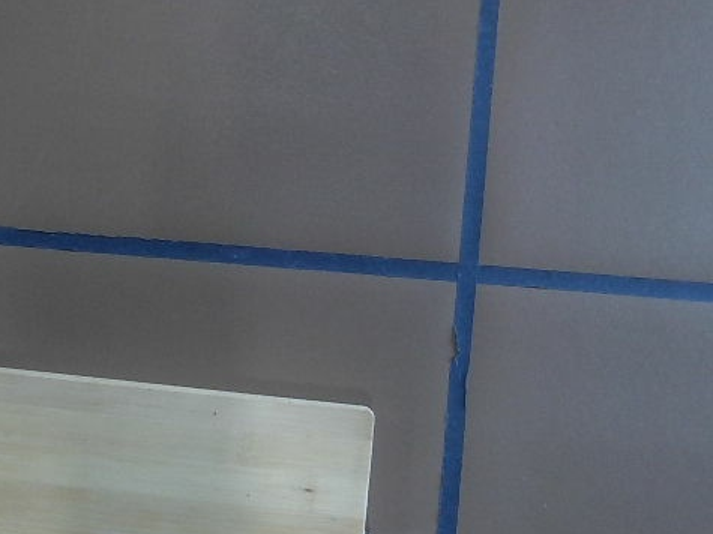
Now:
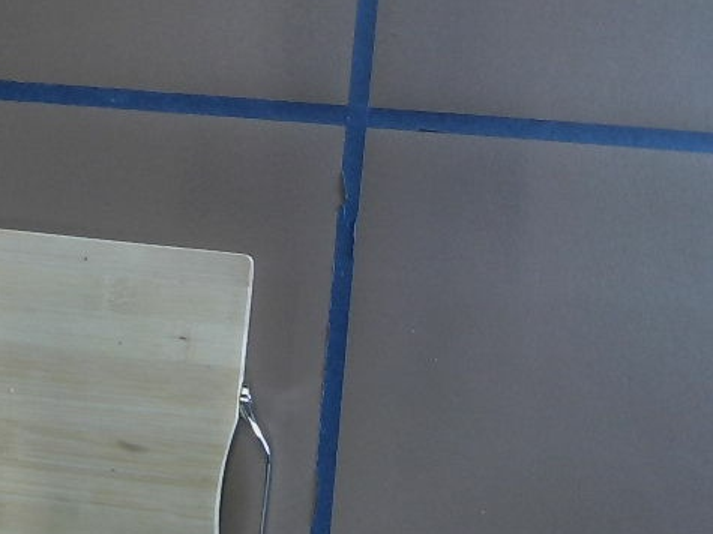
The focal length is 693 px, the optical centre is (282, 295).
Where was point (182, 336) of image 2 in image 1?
[308, 488]
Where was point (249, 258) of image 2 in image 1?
[371, 412]
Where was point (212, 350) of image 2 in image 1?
[336, 501]
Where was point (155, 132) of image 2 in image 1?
[276, 288]
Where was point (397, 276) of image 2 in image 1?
[507, 426]
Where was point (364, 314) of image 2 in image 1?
[476, 462]
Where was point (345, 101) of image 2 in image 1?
[456, 259]
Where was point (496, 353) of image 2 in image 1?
[602, 499]
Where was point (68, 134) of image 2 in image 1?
[192, 289]
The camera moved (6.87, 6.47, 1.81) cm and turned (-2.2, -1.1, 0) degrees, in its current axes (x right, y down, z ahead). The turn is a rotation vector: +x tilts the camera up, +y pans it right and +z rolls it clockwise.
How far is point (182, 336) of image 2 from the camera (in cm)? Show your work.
Same point in image 1: (308, 488)
Lens distortion: small
With the camera's turn undone = (308, 488) rotated by (2.2, 1.1, 0) degrees = (321, 460)
Disparity in x = 321 − 182 = 139 px
Pixels from centre = 321 − 282 = 39 px
Depth = (focal length × move right − pixels from centre × move ahead) ÷ disparity = (693 × 6.87 − 39 × 1.81) ÷ 139 = (4760.91 − 70.59) ÷ 139 = 4690.32 ÷ 139 = 33.7 cm
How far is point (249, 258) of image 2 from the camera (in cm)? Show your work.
Same point in image 1: (371, 412)
Lens distortion: small
With the camera's turn undone = (371, 412) rotated by (2.2, 1.1, 0) degrees = (384, 385)
Disparity in x = 384 − 249 = 135 px
Pixels from centre = 384 − 282 = 102 px
Depth = (focal length × move right − pixels from centre × move ahead) ÷ disparity = (693 × 6.87 − 102 × 1.81) ÷ 135 = (4760.91 − 184.62) ÷ 135 = 4576.29 ÷ 135 = 33.9 cm
